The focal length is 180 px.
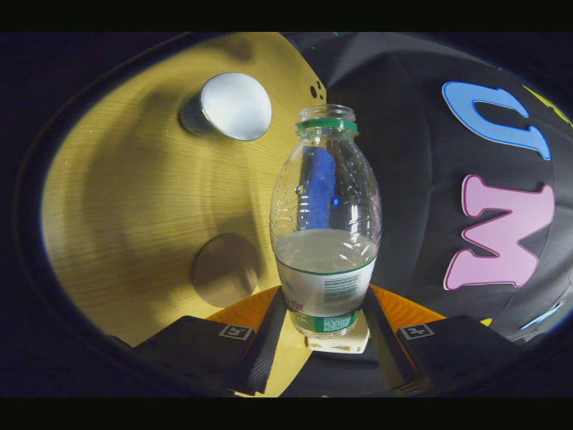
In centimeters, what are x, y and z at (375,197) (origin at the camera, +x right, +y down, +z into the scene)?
(4.8, -1.2, 9.0)

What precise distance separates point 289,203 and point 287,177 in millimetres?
16

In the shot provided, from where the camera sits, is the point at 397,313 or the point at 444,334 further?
the point at 397,313

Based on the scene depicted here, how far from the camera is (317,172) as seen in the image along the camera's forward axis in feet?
0.282

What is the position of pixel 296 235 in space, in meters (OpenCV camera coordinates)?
(0.005, 0.012, 0.094)

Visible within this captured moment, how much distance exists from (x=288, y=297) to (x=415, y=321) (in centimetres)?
8.7

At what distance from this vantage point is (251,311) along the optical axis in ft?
0.328

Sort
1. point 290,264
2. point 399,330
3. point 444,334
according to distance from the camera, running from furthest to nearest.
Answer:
1. point 290,264
2. point 399,330
3. point 444,334

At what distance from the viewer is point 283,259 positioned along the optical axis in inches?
4.02

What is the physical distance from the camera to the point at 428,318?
0.197 ft

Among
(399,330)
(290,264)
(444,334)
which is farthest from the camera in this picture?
(290,264)

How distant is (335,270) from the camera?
9.0 centimetres

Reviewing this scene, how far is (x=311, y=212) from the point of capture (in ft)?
0.290

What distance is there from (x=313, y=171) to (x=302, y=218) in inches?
1.08

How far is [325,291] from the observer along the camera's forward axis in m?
0.095

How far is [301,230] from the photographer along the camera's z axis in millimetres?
93

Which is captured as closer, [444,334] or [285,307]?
[444,334]

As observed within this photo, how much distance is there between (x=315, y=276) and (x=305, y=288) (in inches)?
0.54

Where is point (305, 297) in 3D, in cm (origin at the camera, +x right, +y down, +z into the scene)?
(1.0, 5.9, 10.3)

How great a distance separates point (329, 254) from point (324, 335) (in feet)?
0.305

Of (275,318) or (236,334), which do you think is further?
(275,318)

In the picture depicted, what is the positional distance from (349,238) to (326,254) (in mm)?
15

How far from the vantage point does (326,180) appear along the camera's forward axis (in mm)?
85
